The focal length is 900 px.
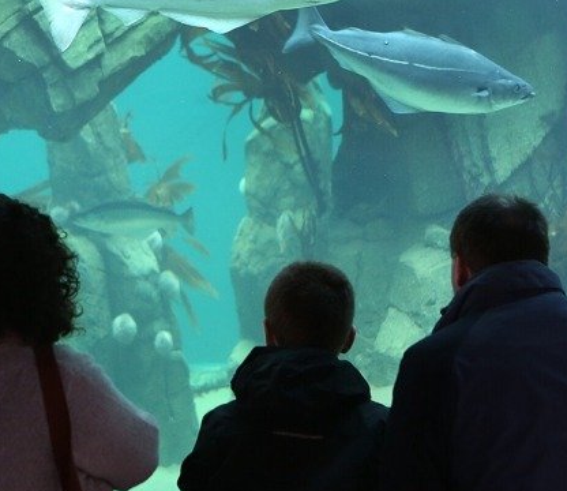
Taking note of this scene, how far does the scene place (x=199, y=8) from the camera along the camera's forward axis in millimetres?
4837

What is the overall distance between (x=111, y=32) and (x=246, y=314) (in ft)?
13.7

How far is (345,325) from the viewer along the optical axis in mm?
1774

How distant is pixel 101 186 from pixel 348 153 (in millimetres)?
3767

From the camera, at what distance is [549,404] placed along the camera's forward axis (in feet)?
5.35

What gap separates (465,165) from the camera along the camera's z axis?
32.3 feet

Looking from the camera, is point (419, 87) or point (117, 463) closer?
point (117, 463)

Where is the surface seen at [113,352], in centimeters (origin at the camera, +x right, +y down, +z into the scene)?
(-204, 127, 1092)

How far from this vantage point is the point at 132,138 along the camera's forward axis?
40.3ft

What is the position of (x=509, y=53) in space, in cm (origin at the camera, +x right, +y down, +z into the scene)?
(256, -218, 1026)

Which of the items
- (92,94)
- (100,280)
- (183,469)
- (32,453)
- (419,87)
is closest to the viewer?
(32,453)

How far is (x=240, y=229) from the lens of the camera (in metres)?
11.4

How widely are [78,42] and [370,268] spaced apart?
13.3 ft

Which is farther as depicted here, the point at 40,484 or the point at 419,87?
the point at 419,87

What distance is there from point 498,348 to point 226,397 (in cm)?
1155

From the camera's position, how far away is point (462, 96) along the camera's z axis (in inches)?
237

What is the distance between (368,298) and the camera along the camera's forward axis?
10.2 meters

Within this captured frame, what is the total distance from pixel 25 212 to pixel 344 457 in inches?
28.4

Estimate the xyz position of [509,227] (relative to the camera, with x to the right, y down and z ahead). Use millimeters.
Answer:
(448, -40, 1834)

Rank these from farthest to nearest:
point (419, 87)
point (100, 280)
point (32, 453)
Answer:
point (100, 280) > point (419, 87) > point (32, 453)

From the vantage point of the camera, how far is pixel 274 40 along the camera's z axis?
365 inches

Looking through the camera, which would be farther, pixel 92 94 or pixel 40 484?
pixel 92 94

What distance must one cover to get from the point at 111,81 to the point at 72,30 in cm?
396
